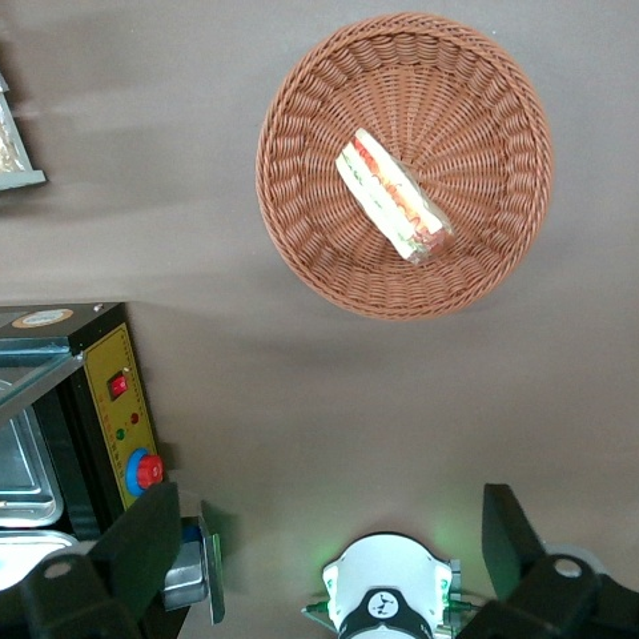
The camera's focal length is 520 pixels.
Width of the sandwich please. Answer in a sentence.
Side to side, the width of the sandwich is about 54mm.
What's the 3D distance the red button at (119, 385) to the sandwich at (396, 197)? Answer in a sentence.
A string stretched from the red button to the sandwich would measure 395mm.
I'd like to know which is nearer the camera: the sandwich or the red button. Answer in a sentence.
Of the sandwich and the red button, the lower depth value goes to the sandwich.
